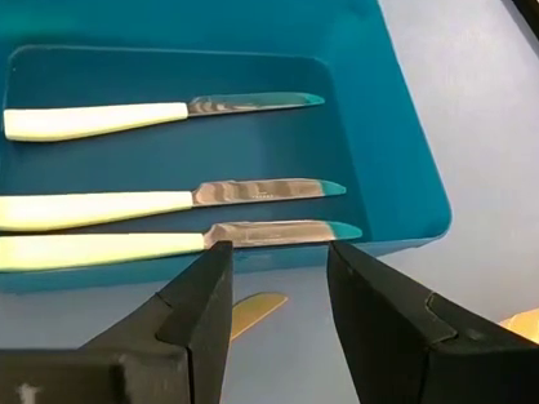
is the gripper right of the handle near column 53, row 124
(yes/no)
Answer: Yes
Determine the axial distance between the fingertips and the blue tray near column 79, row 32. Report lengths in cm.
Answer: Projected onto the approach axis, the distance from the fingertips to the blue tray near column 79, row 32 comes to 20.8 cm.
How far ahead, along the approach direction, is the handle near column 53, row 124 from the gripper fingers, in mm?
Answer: Moving straight along its axis, the tool tip reaches the level of the handle near column 53, row 124 after 156 mm.
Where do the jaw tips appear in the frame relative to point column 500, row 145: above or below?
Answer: The jaw tips appear below point column 500, row 145 in the frame.
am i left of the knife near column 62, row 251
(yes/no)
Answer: No
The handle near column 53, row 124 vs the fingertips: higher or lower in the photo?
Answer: The handle near column 53, row 124 is higher in the photo.
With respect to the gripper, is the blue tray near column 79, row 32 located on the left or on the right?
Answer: The side of the gripper that the blue tray near column 79, row 32 is on is the left.
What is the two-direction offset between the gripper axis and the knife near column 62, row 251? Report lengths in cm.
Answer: The sideways and vertical offset from the gripper's axis to the knife near column 62, row 251 is 11.3 cm to the left and 5.5 cm down.
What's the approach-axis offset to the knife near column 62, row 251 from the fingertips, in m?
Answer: Projected onto the approach axis, the distance from the fingertips to the knife near column 62, row 251 comes to 0.104 m.
